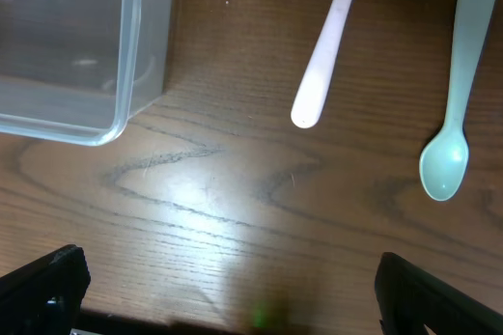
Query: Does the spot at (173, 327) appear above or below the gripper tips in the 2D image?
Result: below
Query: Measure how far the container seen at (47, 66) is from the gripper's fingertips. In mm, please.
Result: 245 millimetres
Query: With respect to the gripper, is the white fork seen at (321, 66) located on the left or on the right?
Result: right
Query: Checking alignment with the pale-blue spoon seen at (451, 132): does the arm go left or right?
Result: right
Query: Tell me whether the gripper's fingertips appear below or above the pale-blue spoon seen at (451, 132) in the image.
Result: below
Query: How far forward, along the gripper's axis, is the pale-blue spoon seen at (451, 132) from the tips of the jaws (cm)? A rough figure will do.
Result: 14 centimetres
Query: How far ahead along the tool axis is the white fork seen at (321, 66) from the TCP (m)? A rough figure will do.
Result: 0.17 metres
